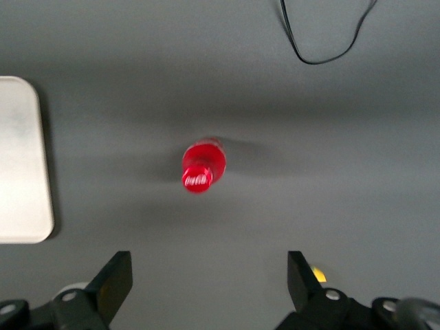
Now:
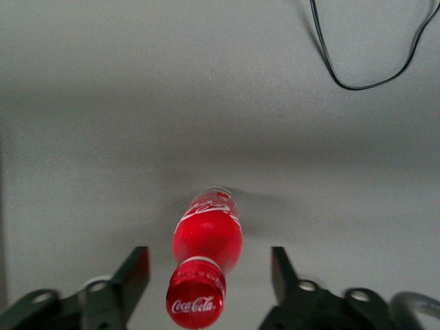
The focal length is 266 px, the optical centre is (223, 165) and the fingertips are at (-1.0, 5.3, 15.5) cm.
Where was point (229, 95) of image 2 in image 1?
[220, 68]
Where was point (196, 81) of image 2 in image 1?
[195, 56]
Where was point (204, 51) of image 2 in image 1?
[201, 33]
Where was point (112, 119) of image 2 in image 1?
[132, 86]
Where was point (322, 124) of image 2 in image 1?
[288, 90]
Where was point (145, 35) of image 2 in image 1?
[156, 20]
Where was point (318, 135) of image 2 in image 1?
[285, 98]
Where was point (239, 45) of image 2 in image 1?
[227, 29]
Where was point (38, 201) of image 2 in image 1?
[80, 147]
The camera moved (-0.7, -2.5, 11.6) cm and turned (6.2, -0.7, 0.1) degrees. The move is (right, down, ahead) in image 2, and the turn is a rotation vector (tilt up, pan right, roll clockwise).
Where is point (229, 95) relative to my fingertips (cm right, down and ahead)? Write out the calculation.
Match in image 1: (220, 68)
Lens distortion: small
Corrected for the turn = (220, 68) rotated by (-6.2, 0.7, -0.1) degrees = (223, 99)
Parallax in x = 223 - 229 = -6 px, too small to triangulate
Estimated depth ~ 29.4 cm
Right of the camera = (x - centre x) * depth / focal length = (229 - 223) * 29.4 / 266 = 0.7 cm
Down from the camera = (y - centre y) * depth / focal length = (95 - 165) * 29.4 / 266 = -7.7 cm
From the fingertips = (right, down, depth) - fingertips = (0.7, -7.7, 29.4) - (-1.0, 5.3, 15.5) = (1.7, -13.0, 13.9) cm
If I closed now, would that point be between the fingertips? no
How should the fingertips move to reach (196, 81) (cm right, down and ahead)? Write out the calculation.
Match in image 1: (195, 56)
Lens distortion: small
Corrected for the turn = (195, 56) rotated by (-6.2, 0.7, -0.1) degrees = (199, 88)
Parallax in y = 88 - 81 = 7 px, too small to triangulate
Estimated depth ~ 29.3 cm
Right of the camera = (x - centre x) * depth / focal length = (196 - 223) * 29.3 / 266 = -3.0 cm
Down from the camera = (y - centre y) * depth / focal length = (81 - 165) * 29.3 / 266 = -9.3 cm
From the fingertips = (right, down, depth) - fingertips = (-3.0, -9.3, 29.3) - (-1.0, 5.3, 15.5) = (-2.0, -14.6, 13.8) cm
If I closed now, would that point be between the fingertips? no
